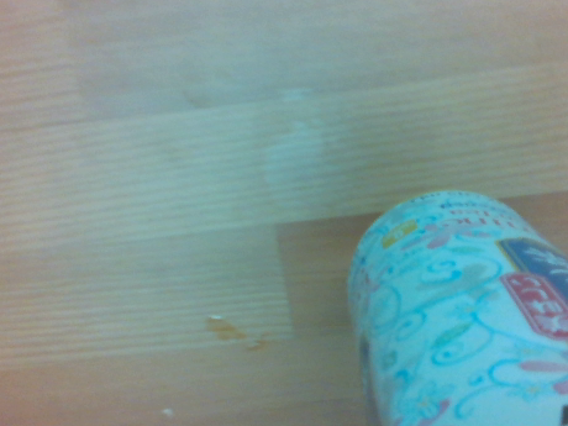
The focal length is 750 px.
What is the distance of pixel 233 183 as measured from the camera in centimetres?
27.2

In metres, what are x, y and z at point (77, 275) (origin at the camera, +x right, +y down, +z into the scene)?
(-0.077, 0.023, 0.282)

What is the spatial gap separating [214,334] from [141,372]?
0.104ft

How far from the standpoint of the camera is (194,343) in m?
0.283

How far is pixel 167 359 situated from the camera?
285 mm

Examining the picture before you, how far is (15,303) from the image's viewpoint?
11.24 inches

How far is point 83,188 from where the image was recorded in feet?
0.905

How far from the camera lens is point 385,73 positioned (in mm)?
261

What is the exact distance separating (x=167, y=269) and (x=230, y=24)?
0.092 m

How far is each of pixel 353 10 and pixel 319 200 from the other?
68 millimetres

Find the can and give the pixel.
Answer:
(489,352)

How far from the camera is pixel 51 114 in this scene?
10.71 inches

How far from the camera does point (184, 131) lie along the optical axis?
0.885 feet

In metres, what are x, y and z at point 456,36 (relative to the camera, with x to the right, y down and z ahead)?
(0.059, -0.061, 0.257)

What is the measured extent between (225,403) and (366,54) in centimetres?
14.0
